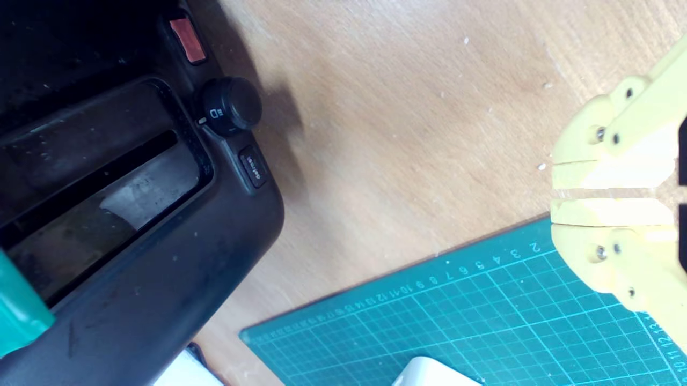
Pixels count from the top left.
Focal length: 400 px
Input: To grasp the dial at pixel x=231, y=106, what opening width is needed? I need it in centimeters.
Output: 3.9 cm
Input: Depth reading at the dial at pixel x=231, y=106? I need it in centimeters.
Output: 26.2 cm
